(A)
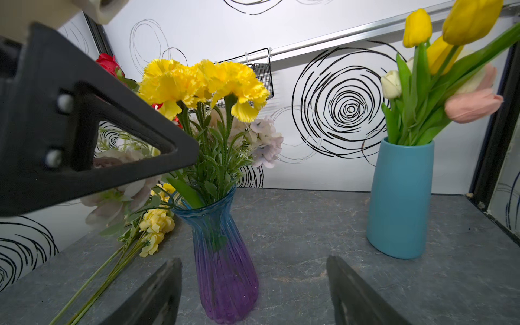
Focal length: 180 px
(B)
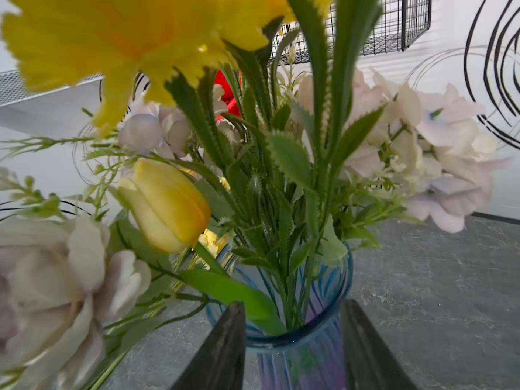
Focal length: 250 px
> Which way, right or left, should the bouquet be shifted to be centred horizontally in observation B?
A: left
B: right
B
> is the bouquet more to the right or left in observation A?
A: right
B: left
A
